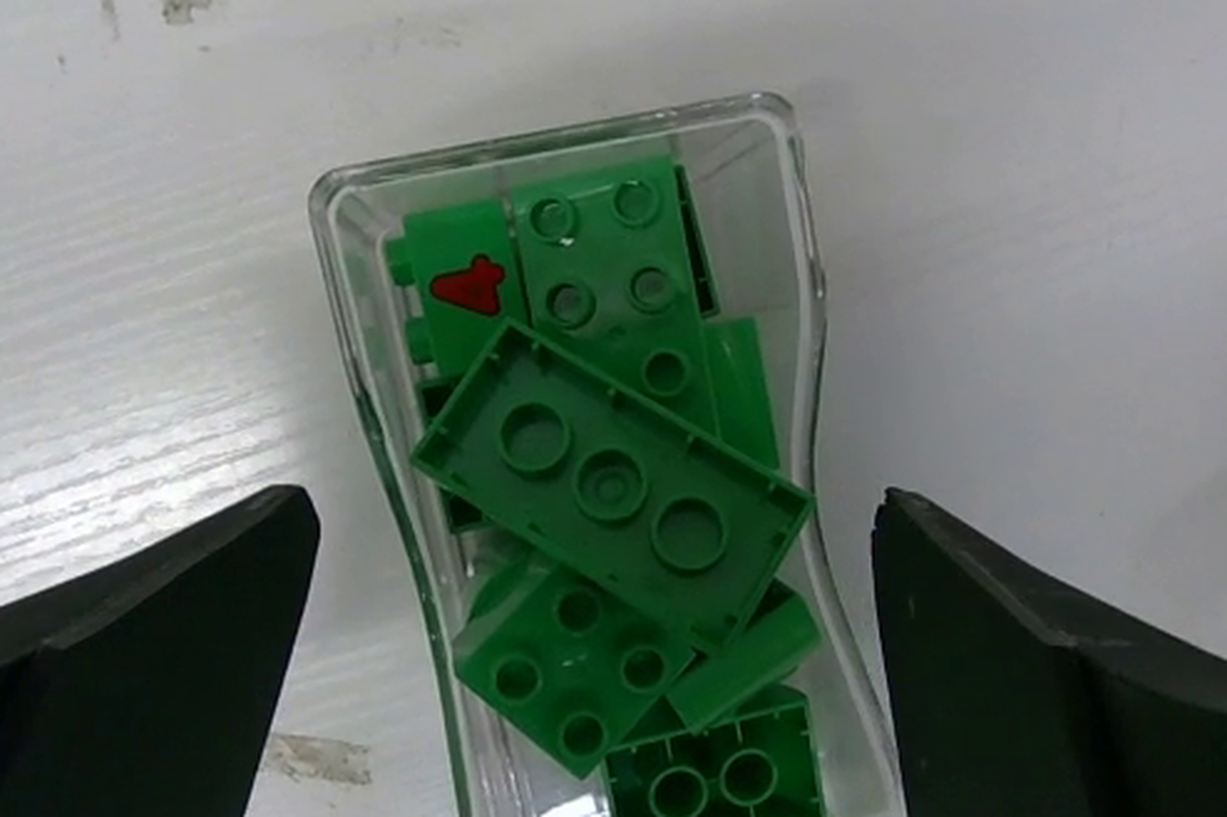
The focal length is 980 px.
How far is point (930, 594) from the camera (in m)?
0.114
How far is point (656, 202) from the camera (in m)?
0.181
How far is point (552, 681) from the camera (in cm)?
17.5
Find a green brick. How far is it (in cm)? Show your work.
Location: (696, 795)
Edges: (610, 800), (815, 762)
Span in pixels = sqrt((815 - 610)**2 + (800 - 762)**2) = 208 px
Physical span ~ 4.6 cm
Depth = focal length * physical span / span in pixels = 980 * 4.6 / 208 = 21.7 cm
